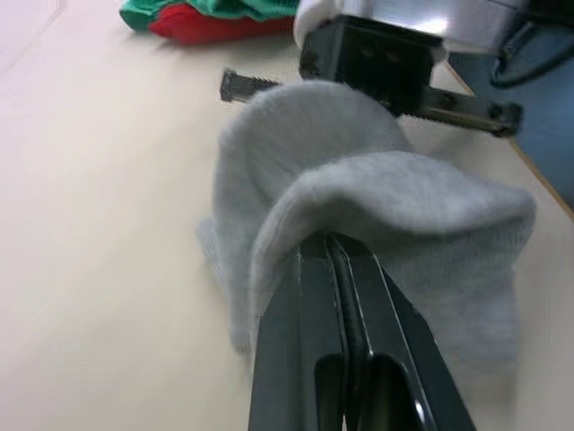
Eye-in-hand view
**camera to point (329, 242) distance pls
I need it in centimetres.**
Roughly 8.0 centimetres.

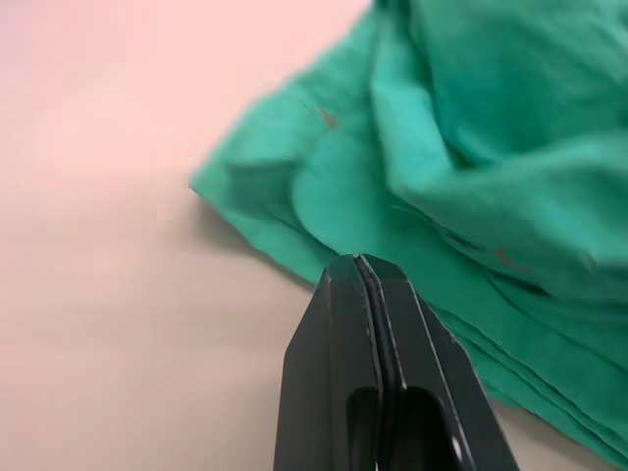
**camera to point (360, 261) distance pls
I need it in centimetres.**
Roughly 8.4 centimetres.

